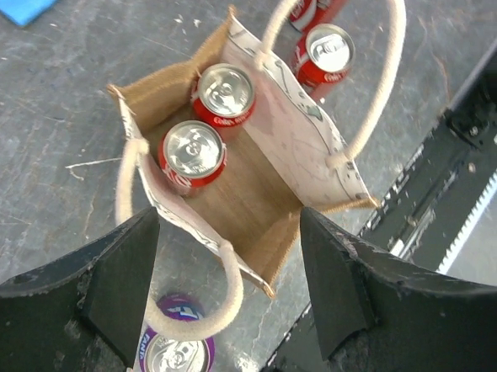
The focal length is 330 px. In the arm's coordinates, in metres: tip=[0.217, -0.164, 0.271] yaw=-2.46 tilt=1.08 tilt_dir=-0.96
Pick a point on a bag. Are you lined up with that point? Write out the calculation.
Bag: at (282, 145)
Spot straight below the gripper: (205, 224)
Error right in the image ≈ 0.089 m
Error up in the image ≈ 0.090 m
Image right, in the arm's axes = (cos(yaw), sin(yaw)) = (cos(-2.46), sin(-2.46)) = (-0.777, -0.630)
Image up, in the arm's axes = (-sin(yaw), cos(yaw)) = (0.630, -0.777)
Move = error right · image right + error up · image up = 0.089 · (-0.777, -0.630) + 0.090 · (0.630, -0.777) = (-0.012, -0.126) m
Target = tip + move = (0.217, -0.164) + (-0.012, -0.126) = (0.205, -0.290) m
Length of the move = √((-0.012)² + (-0.126)²) = 0.127 m
Lined up (within 0.02 m)? 0.127 ≥ 0.02, so no
